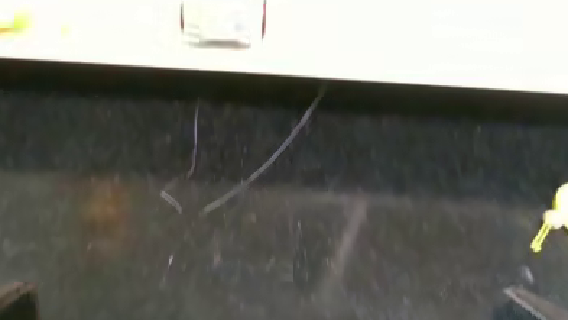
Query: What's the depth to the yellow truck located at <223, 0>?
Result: Depth: 0.317 meters.
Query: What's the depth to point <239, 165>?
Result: Depth: 0.397 meters.
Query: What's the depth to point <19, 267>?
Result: Depth: 0.321 meters.
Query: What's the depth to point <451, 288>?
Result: Depth: 0.342 meters.
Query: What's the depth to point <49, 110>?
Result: Depth: 0.419 meters.
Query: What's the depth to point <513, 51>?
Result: Depth: 0.367 meters.
